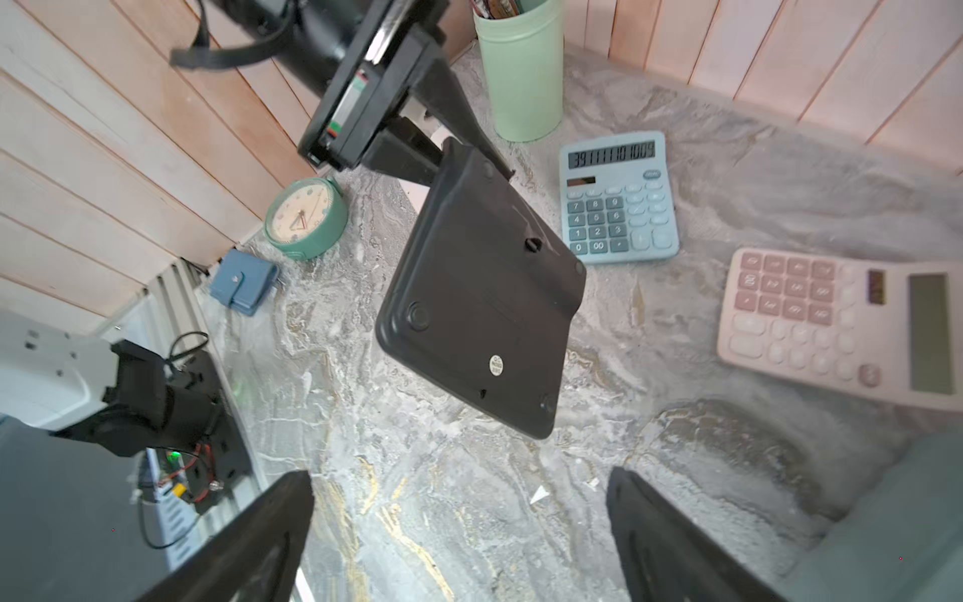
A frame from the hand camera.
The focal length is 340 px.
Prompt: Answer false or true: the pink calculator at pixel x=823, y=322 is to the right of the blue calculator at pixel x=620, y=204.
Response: true

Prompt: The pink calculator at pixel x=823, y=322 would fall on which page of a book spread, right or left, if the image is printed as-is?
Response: right

